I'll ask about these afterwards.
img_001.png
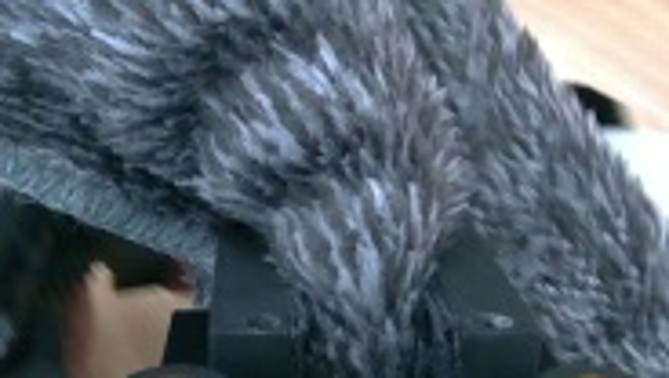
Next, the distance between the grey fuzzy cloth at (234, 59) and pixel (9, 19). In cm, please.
2.4
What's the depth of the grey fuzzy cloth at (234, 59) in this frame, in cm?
8.4
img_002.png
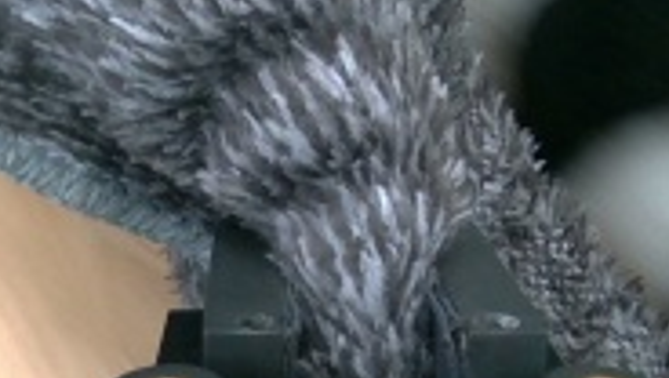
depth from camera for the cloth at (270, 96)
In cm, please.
8.5
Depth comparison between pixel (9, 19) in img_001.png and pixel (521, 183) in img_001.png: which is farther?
pixel (521, 183) in img_001.png
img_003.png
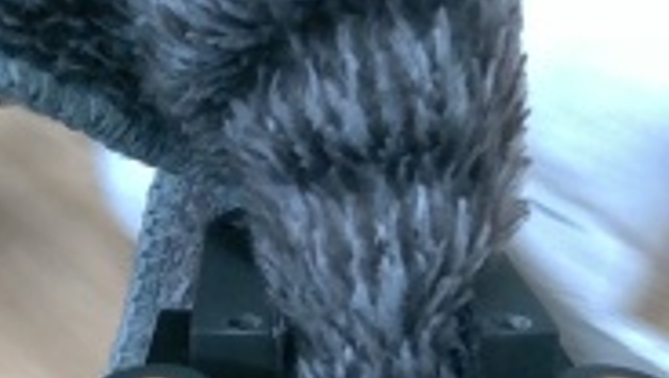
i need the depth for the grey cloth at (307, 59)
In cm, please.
7.9
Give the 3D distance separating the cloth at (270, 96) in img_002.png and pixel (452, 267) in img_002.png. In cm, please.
2.7
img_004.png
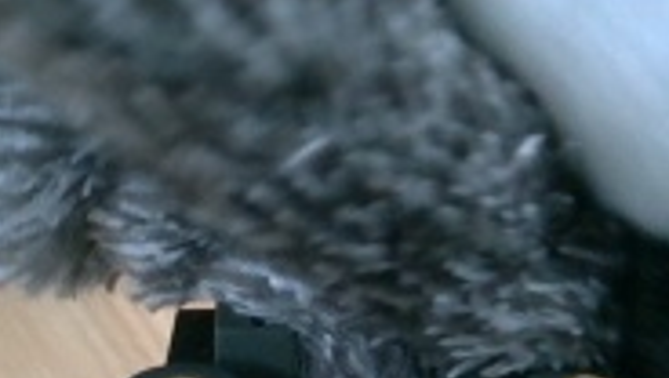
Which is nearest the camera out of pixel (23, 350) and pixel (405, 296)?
pixel (405, 296)
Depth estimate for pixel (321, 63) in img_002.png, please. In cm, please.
8.6
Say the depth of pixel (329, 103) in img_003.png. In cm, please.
7.8
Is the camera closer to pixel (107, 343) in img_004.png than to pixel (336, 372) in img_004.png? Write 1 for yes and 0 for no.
0
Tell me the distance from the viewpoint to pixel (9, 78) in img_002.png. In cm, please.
8.5
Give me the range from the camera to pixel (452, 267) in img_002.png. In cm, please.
8.8
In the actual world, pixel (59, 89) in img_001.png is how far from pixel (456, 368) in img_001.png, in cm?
5.0
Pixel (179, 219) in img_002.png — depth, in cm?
9.5
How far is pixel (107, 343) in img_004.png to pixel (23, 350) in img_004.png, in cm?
1.9
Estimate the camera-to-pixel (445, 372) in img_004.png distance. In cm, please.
8.0
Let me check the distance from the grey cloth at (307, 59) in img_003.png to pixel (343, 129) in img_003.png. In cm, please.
0.8
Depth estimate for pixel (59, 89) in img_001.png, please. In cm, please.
8.4
